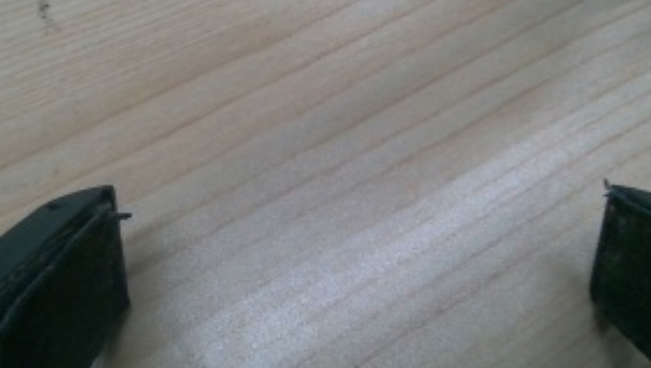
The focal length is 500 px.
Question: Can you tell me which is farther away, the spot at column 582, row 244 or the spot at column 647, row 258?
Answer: The spot at column 582, row 244.

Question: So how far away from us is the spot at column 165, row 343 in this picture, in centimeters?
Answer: Around 9.1 cm.

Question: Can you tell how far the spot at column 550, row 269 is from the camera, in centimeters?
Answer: Around 10.0 cm.

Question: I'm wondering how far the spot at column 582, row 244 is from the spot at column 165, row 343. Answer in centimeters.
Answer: Around 8.3 cm.

